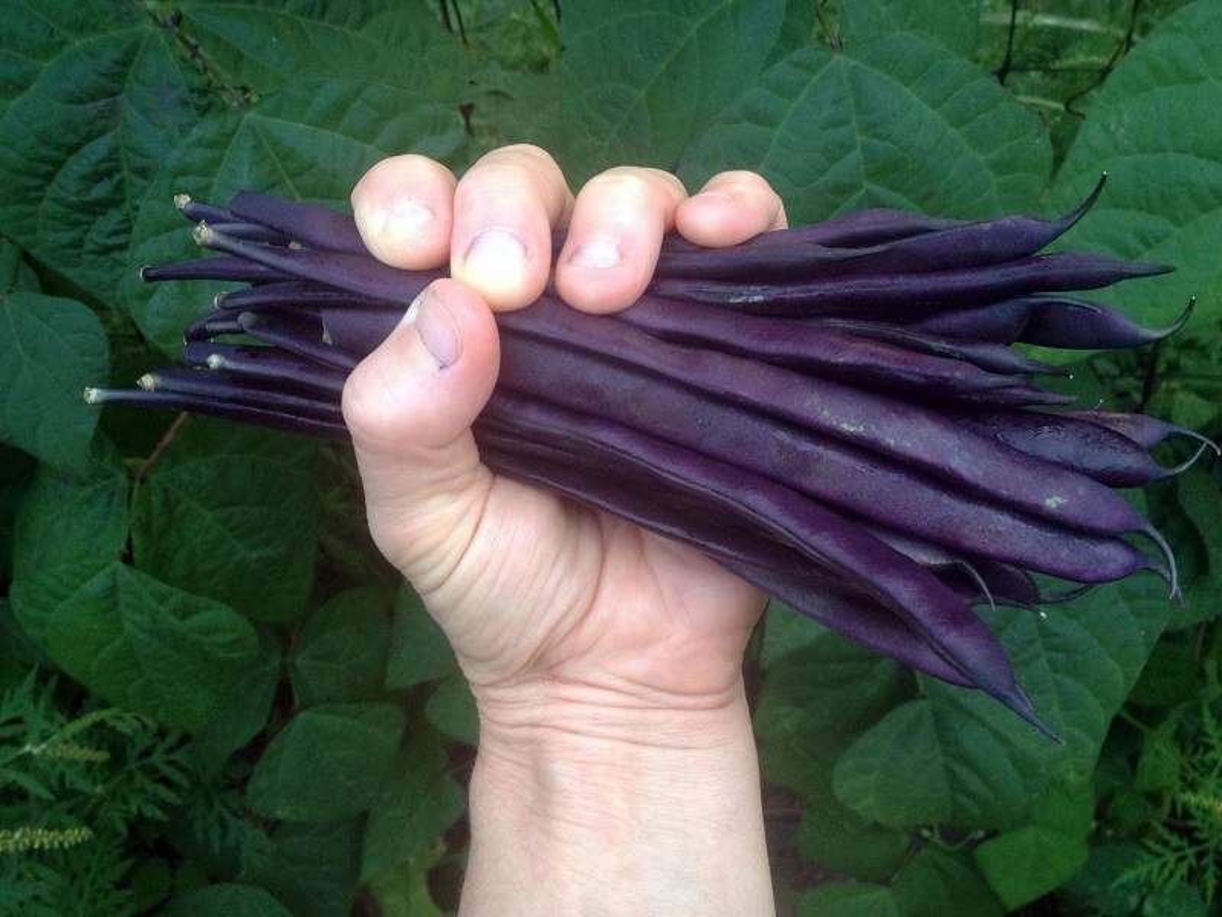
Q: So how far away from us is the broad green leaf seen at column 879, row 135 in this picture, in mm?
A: 301 millimeters
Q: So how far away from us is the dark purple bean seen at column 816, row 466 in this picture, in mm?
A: 258 millimeters
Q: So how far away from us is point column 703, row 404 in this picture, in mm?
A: 264 millimeters
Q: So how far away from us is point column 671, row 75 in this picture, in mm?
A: 308 millimeters
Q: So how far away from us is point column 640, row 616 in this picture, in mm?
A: 334 millimeters
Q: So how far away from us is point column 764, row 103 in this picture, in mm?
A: 300 millimeters
